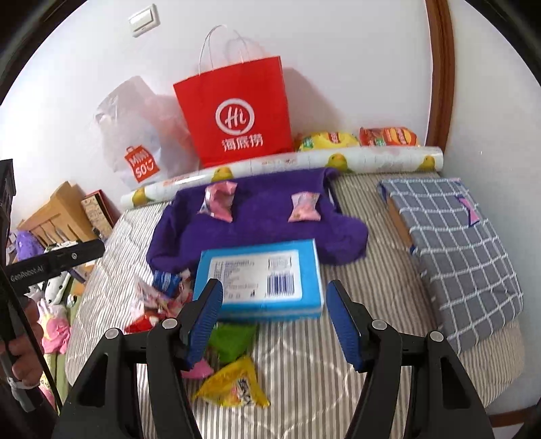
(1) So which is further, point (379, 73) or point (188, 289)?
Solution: Point (379, 73)
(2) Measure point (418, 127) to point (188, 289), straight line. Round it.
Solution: 29 in
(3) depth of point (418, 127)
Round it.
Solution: 19 in
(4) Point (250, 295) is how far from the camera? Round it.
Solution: 9 in
